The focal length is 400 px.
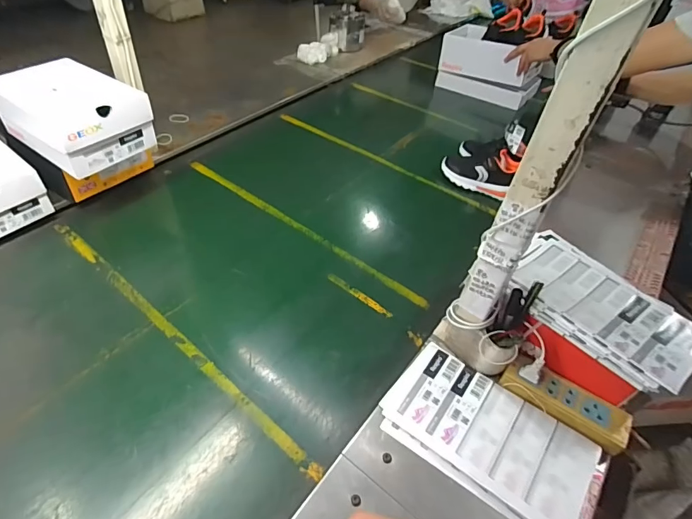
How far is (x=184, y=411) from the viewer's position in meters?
0.557

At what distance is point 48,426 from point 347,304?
489mm

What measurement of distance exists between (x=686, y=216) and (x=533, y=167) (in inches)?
33.56

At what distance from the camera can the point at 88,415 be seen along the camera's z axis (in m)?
0.534

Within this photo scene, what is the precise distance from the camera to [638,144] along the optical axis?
53.86 inches

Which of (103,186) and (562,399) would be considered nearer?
(562,399)

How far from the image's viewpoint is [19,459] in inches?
19.12

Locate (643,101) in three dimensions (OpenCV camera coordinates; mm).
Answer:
(896, -481, 1334)

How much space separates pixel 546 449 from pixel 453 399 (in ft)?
0.394

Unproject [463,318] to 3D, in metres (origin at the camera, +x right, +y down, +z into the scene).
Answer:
(0.166, 0.085, 0.605)

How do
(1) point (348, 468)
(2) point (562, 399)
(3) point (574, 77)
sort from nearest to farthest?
(3) point (574, 77) < (1) point (348, 468) < (2) point (562, 399)

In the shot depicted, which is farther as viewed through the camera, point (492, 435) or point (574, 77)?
point (492, 435)

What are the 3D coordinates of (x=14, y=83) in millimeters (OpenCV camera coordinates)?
(-646, -344, 726)

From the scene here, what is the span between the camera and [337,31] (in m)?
1.530

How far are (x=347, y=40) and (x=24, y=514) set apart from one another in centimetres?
163.8

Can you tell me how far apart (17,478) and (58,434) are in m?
0.062

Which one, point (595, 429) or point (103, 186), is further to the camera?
point (103, 186)

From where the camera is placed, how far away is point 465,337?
0.620 metres

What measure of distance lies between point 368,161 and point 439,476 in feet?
2.529

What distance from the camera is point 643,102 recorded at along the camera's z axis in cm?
133.5

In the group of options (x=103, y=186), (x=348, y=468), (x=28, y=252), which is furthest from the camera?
(x=103, y=186)

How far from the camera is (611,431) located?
0.559 m

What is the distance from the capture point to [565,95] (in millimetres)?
385
